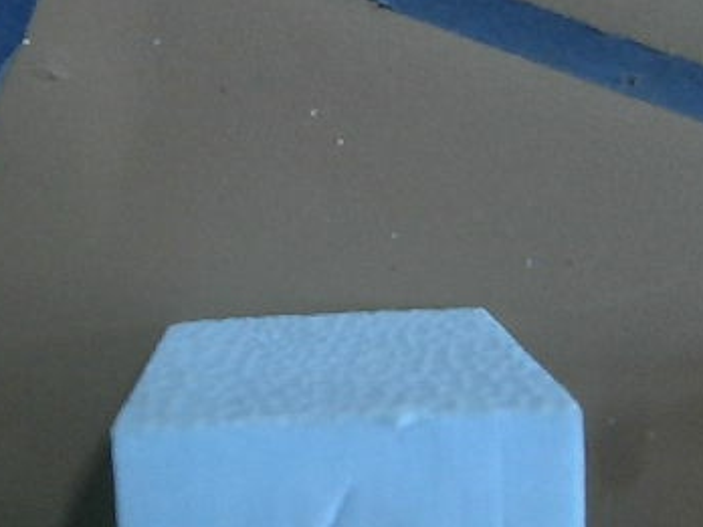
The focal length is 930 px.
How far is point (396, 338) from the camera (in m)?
0.154
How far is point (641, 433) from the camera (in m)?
0.173
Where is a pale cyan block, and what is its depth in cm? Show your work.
Location: (356, 475)
Opposite edges: (116, 475), (582, 475)
Apparent span = 582 - 116 = 466 px
Real span ~ 5.8 cm
Depth = focal length * real span / apparent span = 930 * 5.8 / 466 = 11.6 cm
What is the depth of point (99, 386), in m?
0.172
